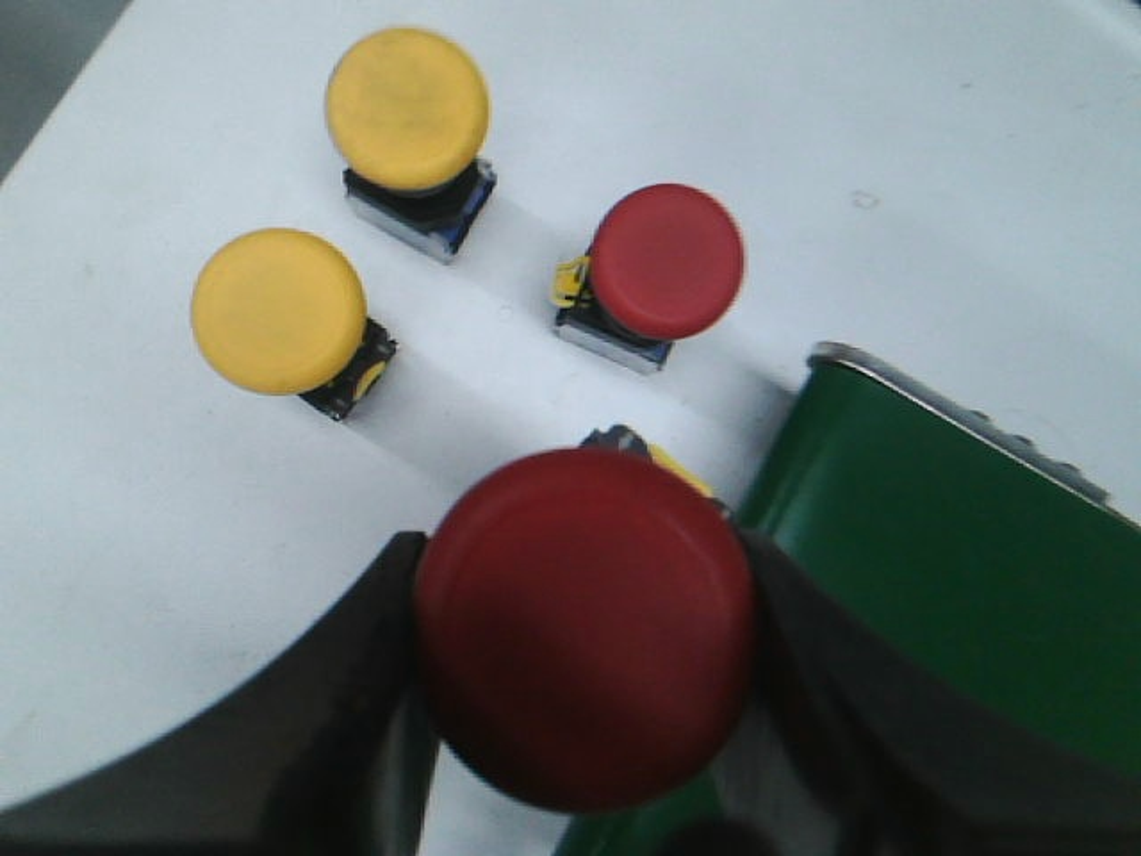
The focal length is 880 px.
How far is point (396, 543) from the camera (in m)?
0.107
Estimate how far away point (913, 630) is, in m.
0.214
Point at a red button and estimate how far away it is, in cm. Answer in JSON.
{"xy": [585, 619], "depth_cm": 9.5}
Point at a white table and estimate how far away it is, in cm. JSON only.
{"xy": [143, 535], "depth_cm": 25.9}
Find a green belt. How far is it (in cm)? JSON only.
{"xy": [945, 553], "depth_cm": 21.5}
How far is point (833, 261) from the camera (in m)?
0.290
